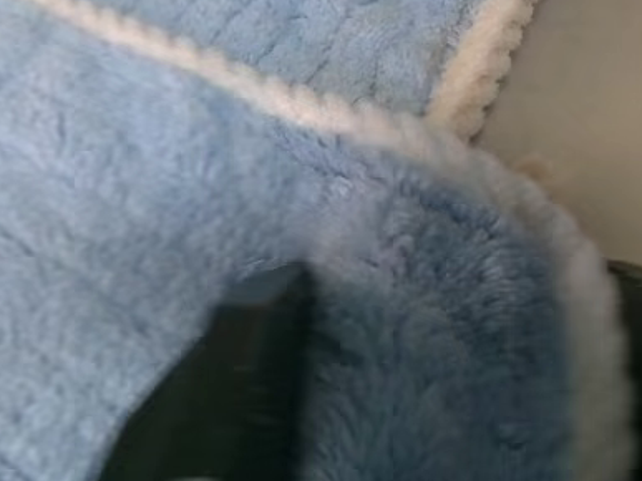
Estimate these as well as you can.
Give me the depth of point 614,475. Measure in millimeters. Roughly 75 mm.
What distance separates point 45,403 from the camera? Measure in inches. Maybe 3.7 in.
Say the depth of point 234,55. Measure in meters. About 0.119 m.
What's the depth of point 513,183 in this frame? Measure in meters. 0.095 m or so.
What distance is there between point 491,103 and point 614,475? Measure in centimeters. Just about 6.6 cm.
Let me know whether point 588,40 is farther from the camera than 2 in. Yep
